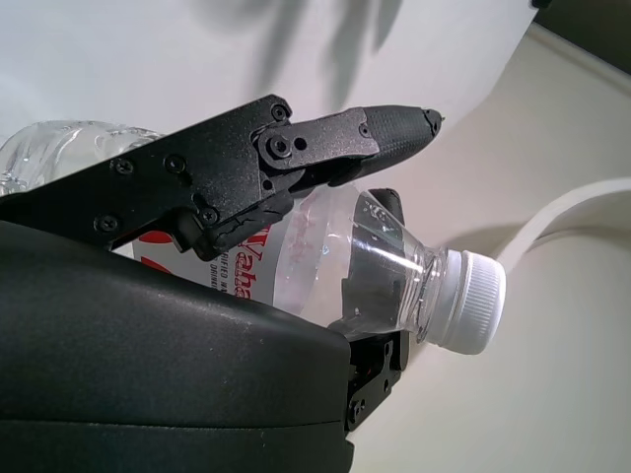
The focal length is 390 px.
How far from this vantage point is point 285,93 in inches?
12.05

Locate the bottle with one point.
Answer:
(394,265)
